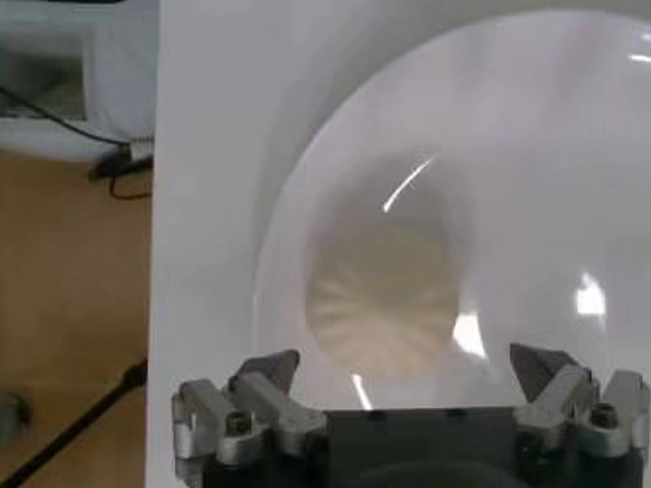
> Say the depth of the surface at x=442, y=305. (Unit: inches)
10.6 inches
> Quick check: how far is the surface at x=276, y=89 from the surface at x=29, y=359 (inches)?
42.2 inches
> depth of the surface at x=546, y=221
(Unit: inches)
11.7 inches
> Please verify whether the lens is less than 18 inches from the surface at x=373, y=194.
yes
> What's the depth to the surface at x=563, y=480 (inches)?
5.4 inches
